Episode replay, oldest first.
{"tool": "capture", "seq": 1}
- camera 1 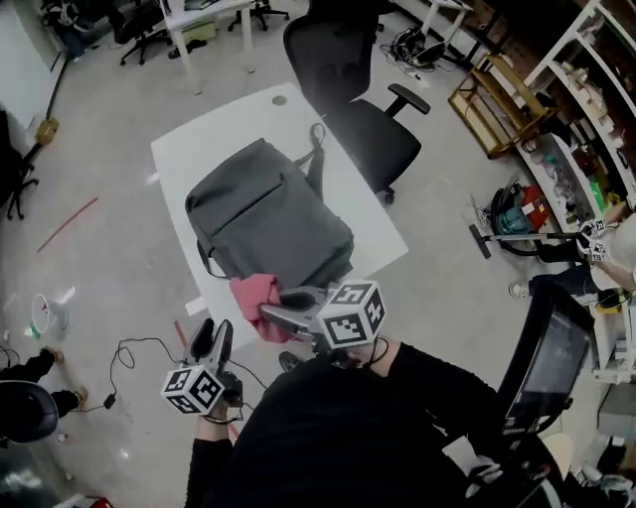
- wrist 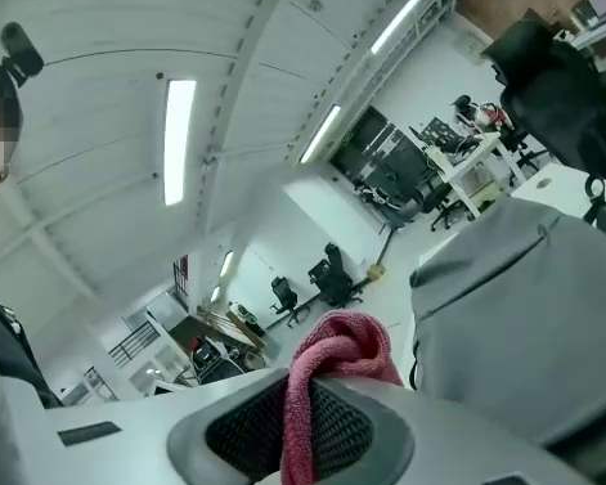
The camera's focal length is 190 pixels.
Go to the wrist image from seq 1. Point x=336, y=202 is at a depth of 4.4 m.
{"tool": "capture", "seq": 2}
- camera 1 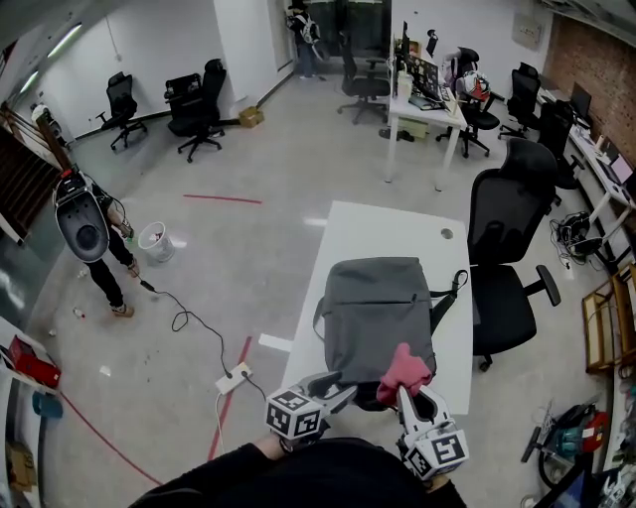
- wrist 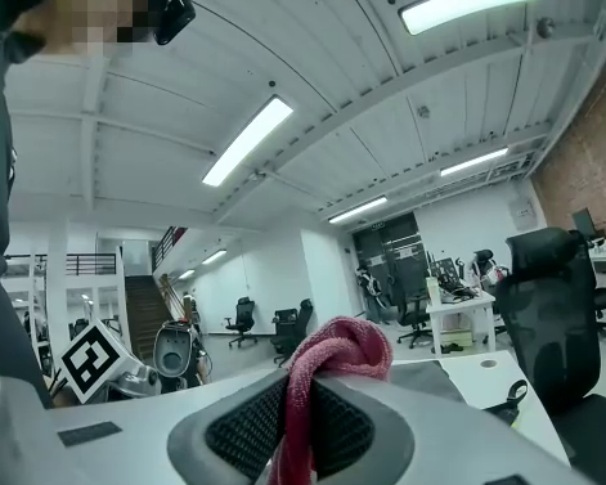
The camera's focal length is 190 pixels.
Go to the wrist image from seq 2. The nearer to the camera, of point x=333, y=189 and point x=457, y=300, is point x=457, y=300.
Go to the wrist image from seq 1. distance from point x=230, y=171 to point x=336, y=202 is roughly 2.4 m
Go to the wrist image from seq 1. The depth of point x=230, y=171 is 3.0 m.
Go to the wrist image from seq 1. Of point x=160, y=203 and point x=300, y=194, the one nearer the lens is point x=160, y=203.
